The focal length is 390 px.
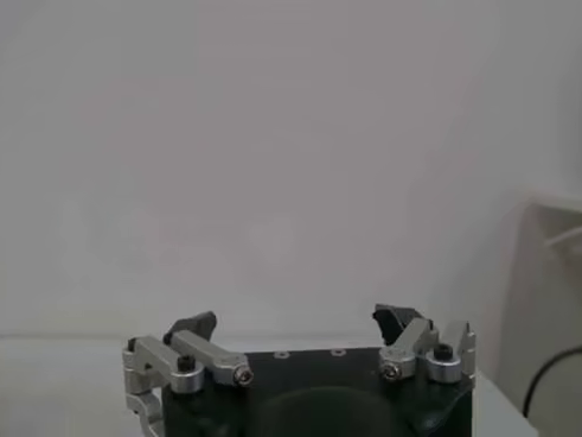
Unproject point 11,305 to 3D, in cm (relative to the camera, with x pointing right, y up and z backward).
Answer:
(-44.2, -13.7, -59.1)

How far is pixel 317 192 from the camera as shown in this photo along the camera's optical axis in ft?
1.869

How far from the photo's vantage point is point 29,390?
45.6cm

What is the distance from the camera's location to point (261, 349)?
569 mm

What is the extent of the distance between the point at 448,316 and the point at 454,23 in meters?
0.421

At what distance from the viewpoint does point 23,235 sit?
57.1 cm

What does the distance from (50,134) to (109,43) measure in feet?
0.507

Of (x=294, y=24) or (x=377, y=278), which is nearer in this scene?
(x=294, y=24)

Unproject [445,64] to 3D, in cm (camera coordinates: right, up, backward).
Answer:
(21.0, 20.9, -54.2)

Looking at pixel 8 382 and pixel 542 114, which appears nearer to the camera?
pixel 8 382

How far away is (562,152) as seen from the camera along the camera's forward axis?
570 millimetres

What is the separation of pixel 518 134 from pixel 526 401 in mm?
352

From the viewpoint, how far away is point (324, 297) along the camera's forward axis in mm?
600

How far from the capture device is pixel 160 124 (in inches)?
21.46

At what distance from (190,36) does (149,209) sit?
0.812ft

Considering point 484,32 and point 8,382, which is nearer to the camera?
point 8,382

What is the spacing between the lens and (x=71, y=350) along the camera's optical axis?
1.830 feet

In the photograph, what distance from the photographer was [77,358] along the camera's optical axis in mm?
538

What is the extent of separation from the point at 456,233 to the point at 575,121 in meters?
0.222

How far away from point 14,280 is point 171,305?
0.810 ft

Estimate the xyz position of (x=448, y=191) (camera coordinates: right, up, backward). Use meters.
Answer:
(0.228, 0.038, -0.575)
